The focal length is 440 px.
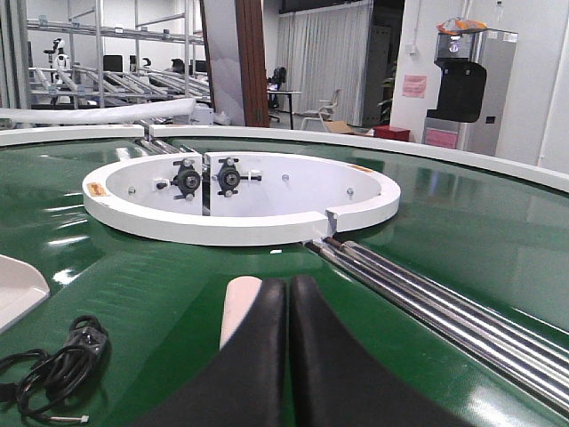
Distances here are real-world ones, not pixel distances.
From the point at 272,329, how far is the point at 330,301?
1.500 feet

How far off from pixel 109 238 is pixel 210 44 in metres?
1.987

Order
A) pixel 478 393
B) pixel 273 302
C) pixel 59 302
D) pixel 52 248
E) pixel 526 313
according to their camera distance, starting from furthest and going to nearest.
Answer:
pixel 52 248 → pixel 526 313 → pixel 59 302 → pixel 478 393 → pixel 273 302

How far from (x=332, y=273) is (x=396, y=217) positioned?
1.039 feet

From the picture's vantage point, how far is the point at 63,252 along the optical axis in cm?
61.1

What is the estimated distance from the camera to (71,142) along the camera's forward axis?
1381mm

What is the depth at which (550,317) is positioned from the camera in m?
0.524

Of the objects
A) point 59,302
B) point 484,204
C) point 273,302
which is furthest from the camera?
point 484,204

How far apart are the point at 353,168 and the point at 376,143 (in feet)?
1.995

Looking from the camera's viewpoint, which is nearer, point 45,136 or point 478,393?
point 478,393

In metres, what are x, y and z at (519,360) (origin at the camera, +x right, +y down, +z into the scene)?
(0.233, 0.162, 0.437)

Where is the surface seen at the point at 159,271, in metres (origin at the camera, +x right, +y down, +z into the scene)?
(-0.162, 0.096, 0.569)

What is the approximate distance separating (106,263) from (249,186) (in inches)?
25.63

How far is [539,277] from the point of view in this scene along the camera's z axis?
0.630 metres

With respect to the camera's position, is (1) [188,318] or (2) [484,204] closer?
(1) [188,318]

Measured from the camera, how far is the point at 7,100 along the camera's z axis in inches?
92.68

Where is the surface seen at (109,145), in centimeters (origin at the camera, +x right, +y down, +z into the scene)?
(-55.0, -16.6, 138.6)

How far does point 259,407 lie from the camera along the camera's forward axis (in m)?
0.065

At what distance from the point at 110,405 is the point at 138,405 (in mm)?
21

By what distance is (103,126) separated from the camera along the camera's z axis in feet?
5.023

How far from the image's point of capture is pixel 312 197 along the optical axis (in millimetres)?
1192

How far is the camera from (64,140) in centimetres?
140.1

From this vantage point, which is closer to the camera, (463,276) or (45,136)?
(463,276)
